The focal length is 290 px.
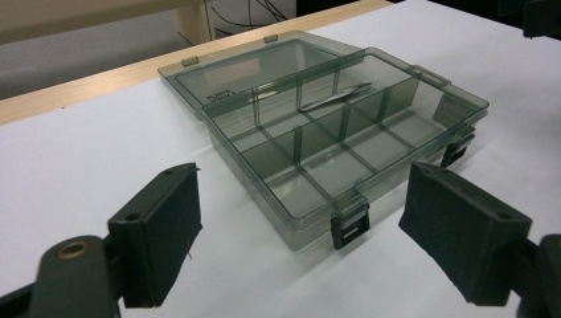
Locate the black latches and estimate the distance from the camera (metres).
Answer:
[351,224], 0.178 metres

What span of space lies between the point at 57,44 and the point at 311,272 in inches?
95.38

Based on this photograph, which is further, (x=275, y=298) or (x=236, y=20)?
(x=236, y=20)

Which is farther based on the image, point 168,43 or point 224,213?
point 168,43

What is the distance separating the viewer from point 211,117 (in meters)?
0.24

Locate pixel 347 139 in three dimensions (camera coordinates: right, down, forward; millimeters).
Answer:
(61, -18, 261)

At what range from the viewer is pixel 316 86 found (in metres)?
0.29

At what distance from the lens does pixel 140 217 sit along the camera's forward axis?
0.223 ft

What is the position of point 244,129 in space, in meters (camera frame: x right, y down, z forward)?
(-0.034, -0.028, 0.270)

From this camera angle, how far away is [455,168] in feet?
0.80

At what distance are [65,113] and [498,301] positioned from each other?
14.27 inches

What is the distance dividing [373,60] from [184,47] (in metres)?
1.85

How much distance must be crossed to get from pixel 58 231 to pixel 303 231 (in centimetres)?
17.1

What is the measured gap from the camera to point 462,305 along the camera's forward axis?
168 millimetres

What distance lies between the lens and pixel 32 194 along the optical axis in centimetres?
22.0

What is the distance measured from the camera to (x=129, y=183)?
0.23 m

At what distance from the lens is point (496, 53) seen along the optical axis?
38.6 cm

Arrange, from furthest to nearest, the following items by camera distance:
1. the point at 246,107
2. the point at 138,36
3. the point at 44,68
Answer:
the point at 138,36 > the point at 44,68 > the point at 246,107

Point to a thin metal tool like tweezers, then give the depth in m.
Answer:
(334, 96), 0.308 m
